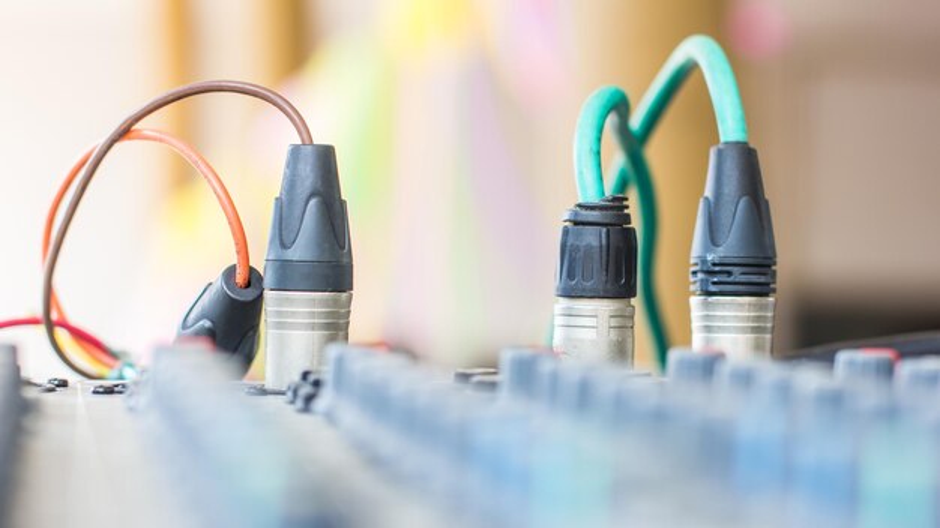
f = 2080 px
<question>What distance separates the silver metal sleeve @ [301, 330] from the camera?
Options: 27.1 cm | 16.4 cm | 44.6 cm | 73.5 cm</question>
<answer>44.6 cm</answer>
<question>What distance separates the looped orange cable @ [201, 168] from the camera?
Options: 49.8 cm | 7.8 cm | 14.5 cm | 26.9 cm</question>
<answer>49.8 cm</answer>
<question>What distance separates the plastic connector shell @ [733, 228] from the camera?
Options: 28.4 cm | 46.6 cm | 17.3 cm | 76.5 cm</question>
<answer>46.6 cm</answer>
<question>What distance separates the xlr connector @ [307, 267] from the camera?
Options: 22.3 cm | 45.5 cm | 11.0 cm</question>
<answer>45.5 cm</answer>
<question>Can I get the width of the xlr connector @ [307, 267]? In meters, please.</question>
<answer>0.019 m</answer>
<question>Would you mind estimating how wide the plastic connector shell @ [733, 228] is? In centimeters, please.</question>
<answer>1.7 cm</answer>
